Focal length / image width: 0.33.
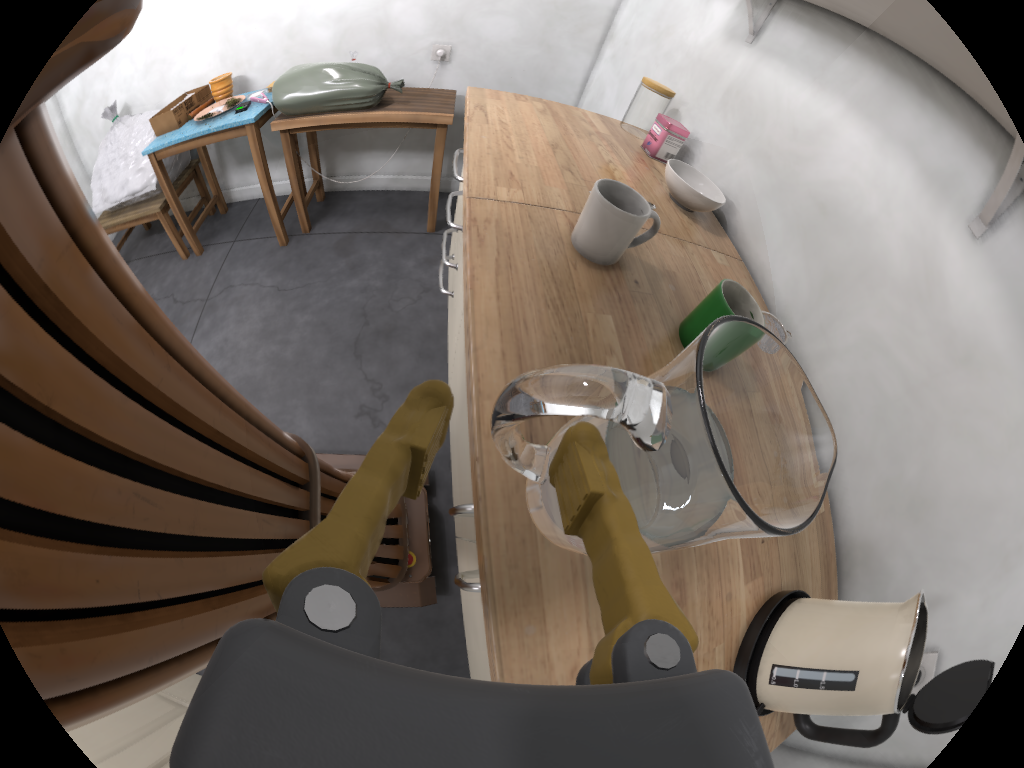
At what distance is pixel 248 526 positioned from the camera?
0.203m

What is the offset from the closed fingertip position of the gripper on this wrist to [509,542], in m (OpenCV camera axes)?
(0.001, 0.113, 0.132)

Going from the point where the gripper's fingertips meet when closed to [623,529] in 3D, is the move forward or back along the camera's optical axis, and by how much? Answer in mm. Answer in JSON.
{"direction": "back", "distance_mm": 45}

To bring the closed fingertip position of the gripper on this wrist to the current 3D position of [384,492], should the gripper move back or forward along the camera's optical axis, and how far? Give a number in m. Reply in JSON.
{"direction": "back", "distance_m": 0.058}

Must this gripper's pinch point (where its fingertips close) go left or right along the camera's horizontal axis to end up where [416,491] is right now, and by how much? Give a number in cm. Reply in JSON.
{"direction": "left", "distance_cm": 2.6}

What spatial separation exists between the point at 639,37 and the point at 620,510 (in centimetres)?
152.7

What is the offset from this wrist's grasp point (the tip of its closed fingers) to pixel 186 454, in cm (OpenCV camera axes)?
(-19.2, 2.2, 0.1)

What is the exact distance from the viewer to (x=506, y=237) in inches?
16.36

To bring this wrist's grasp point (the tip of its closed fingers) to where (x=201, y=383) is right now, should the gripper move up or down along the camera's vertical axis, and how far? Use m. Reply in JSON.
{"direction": "up", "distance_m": 0.021}

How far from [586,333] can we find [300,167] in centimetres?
182.7

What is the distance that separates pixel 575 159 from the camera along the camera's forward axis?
0.570 metres

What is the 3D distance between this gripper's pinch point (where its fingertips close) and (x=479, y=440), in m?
0.168

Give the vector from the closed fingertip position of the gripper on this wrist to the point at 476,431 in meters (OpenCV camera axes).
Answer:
(-0.029, 0.022, 0.167)

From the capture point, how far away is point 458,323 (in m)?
0.785

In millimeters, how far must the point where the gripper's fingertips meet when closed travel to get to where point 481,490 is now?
163

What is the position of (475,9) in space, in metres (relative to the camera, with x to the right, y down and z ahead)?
(-0.152, -1.559, 0.790)

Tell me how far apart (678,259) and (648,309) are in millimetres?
165

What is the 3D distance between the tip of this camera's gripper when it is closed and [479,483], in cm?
16.3

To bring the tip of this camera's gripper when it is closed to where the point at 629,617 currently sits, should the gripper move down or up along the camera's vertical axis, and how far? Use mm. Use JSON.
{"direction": "down", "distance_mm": 35}

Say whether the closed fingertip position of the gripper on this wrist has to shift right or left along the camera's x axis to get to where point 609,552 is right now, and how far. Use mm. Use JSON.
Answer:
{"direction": "right", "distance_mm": 30}
